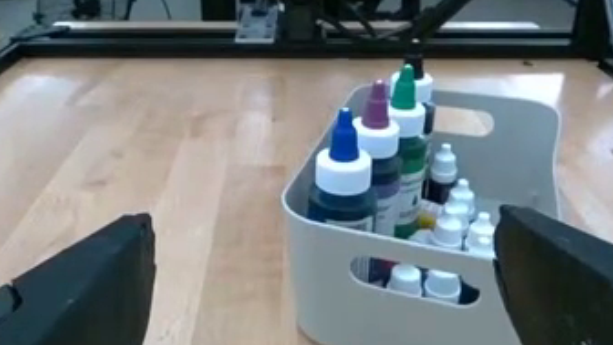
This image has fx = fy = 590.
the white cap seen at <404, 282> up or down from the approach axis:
Down.
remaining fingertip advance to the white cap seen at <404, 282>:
5.8 inches.
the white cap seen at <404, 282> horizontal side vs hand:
Right.
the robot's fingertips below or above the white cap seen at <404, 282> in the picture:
Above.
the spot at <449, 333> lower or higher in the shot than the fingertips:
Lower.
